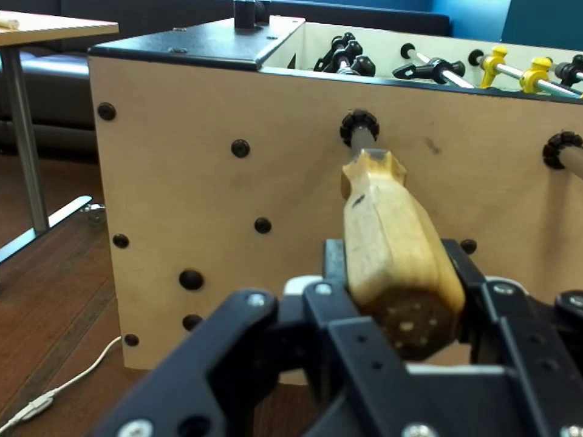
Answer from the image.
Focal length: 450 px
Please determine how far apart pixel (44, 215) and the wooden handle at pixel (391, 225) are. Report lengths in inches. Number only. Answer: 67
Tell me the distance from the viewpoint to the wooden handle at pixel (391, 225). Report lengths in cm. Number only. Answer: 14
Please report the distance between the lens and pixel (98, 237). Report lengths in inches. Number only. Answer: 76
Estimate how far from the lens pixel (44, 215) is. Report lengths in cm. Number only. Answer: 160
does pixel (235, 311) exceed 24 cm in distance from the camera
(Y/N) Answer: N
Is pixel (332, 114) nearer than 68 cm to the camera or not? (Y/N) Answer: Y
